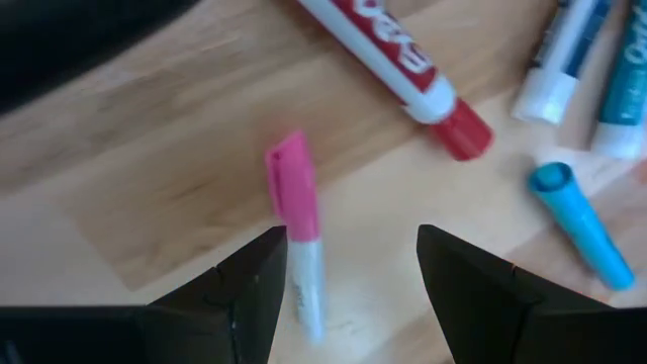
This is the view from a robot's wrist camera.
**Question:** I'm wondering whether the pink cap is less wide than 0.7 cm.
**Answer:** No.

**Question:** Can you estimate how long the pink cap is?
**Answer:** About 4 cm.

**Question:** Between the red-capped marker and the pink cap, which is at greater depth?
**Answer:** The pink cap.

